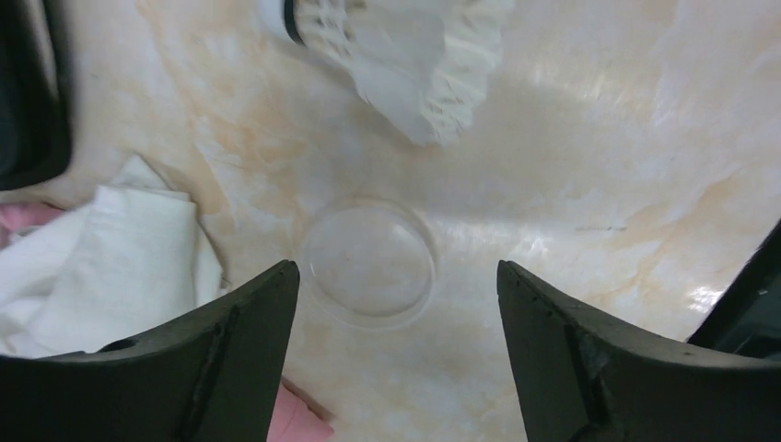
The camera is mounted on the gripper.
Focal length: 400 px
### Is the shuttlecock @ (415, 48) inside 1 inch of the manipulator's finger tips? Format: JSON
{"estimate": false}

